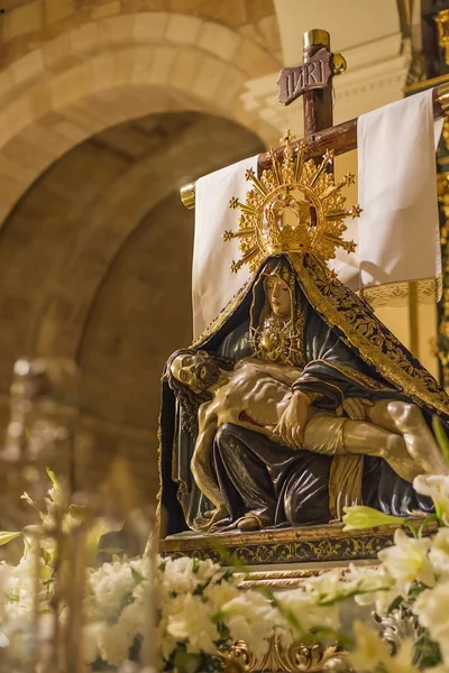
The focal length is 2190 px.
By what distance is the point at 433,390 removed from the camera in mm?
5074

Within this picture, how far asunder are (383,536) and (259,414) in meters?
0.74

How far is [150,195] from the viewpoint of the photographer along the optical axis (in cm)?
1420

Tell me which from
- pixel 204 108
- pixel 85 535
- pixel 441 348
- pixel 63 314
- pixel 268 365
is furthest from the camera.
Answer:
pixel 63 314

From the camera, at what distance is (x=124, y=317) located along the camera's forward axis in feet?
48.7

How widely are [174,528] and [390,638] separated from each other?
1716mm

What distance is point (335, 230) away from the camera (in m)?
5.74

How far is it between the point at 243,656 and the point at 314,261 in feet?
4.45

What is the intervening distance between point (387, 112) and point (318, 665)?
213 centimetres

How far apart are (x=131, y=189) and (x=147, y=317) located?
1400 mm

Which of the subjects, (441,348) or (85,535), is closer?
(85,535)

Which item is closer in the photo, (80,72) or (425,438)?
(425,438)

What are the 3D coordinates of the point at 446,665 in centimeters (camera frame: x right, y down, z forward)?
(28, 42, 278)

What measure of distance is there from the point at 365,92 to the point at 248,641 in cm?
540

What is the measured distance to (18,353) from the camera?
1350 centimetres

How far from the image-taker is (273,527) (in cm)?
515

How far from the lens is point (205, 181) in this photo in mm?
6879

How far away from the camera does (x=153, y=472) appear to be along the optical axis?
15.0m

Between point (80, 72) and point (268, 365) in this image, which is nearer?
point (268, 365)

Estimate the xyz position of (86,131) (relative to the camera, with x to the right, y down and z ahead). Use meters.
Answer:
(-0.76, -1.13, 12.11)

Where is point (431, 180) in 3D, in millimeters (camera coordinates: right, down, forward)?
(565, -427, 5969)

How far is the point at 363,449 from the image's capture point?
16.4ft

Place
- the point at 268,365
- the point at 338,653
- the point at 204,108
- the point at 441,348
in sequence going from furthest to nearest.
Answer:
the point at 204,108 → the point at 441,348 → the point at 268,365 → the point at 338,653
